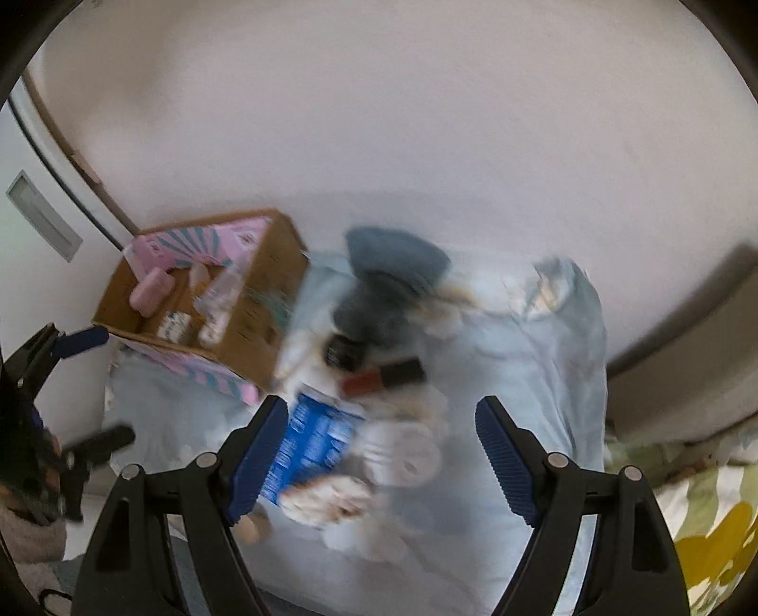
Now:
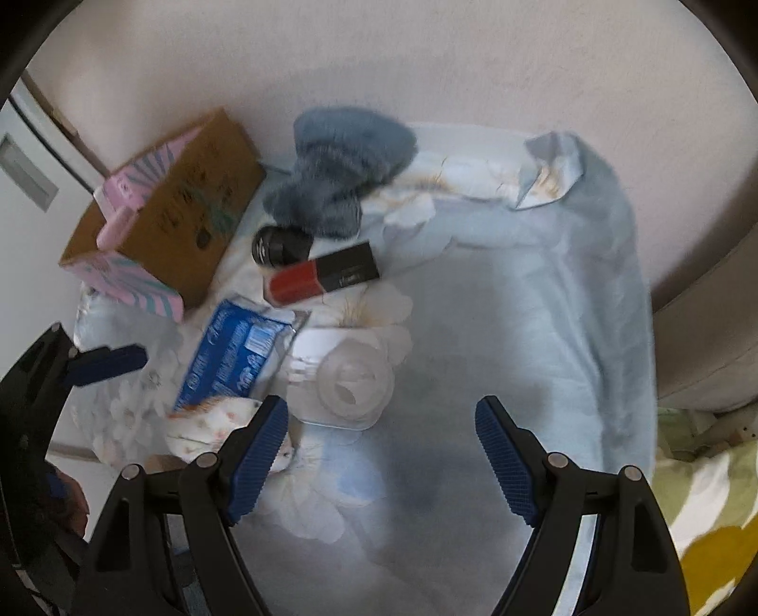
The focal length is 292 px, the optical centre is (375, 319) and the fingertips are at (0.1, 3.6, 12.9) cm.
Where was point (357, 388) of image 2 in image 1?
[416, 462]
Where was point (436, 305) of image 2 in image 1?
[464, 401]
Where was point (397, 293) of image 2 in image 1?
[437, 392]
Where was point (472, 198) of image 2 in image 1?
[489, 313]
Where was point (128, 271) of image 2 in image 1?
[206, 366]
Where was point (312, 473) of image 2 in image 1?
[383, 517]
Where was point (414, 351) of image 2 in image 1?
[451, 435]
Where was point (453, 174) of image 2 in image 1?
[475, 290]
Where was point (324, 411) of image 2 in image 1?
[392, 477]
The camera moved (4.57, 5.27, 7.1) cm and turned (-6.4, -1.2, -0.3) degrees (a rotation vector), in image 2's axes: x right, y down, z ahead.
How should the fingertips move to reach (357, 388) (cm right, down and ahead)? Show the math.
In image 1: (416, 462)
Lens distortion: small
Without the rotation = (416, 462) rotated by (6.4, 1.2, 0.3) degrees = (420, 424)
Shift in x = 420 - 357 = 63 px
Pixels from centre = 420 - 375 = 45 px
Depth = (focal length * move right - pixels from centre * move ahead) / shift = (292 * 4.57 - 45 * 7.1) / 63 = (1334.44 - 319.5) / 63 = 1014.94 / 63 = 16.1 cm
Right of the camera = (x - centre x) * depth / focal length = (357 - 375) * 16.1 / 292 = -1.0 cm
Down from the camera = (y - centre y) * depth / focal length = (388 - 319) * 16.1 / 292 = 3.8 cm
From the fingertips = (right, down, depth) - fingertips = (-1.0, 3.8, 16.1) - (0.1, 3.6, 12.9) = (-1.1, 0.2, 3.2) cm
If I closed now, would that point be between the fingertips? no
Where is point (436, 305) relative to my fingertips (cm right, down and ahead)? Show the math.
In image 1: (464, 401)
Lens distortion: too large to triangulate
Depth ≈ 16.3 cm
Right of the camera = (x - centre x) * depth / focal length = (436 - 375) * 16.3 / 292 = 3.4 cm
Down from the camera = (y - centre y) * depth / focal length = (305 - 319) * 16.3 / 292 = -0.8 cm
From the fingertips = (right, down, depth) - fingertips = (3.4, -0.8, 16.3) - (0.1, 3.6, 12.9) = (3.3, -4.4, 3.4) cm
If I closed now, would that point be between the fingertips? no
